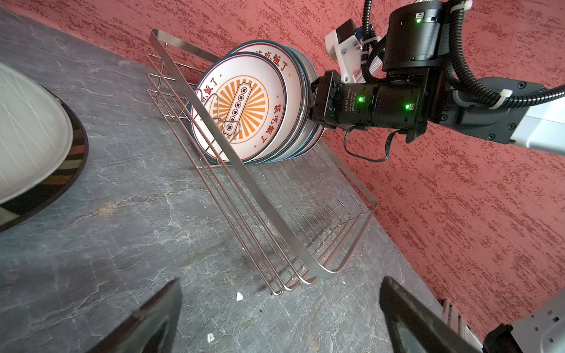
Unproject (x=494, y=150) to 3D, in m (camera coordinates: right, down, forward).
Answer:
(0.603, -0.070, 0.574)

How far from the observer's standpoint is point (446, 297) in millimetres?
627

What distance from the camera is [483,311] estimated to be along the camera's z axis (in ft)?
1.879

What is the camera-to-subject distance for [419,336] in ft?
0.228

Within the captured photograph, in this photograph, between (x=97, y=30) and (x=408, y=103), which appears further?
(x=97, y=30)

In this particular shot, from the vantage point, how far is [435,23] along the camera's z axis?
0.681 feet

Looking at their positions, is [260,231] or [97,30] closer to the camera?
[260,231]

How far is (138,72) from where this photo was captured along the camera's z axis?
0.398 m

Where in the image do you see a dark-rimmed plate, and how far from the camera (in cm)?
(68, 167), 19.0 cm

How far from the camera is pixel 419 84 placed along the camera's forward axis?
0.764ft

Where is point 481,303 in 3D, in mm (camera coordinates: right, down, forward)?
(569, 340, 577)

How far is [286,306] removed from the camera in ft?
0.874

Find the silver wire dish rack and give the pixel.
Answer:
(250, 183)

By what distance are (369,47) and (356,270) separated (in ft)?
1.265

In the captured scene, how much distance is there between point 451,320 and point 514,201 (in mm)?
345

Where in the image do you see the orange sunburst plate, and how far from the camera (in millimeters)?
(242, 106), 336 millimeters

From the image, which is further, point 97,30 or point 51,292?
point 97,30

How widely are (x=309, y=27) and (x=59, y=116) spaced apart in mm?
585

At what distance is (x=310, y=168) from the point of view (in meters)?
0.627

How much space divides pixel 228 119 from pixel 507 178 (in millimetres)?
751
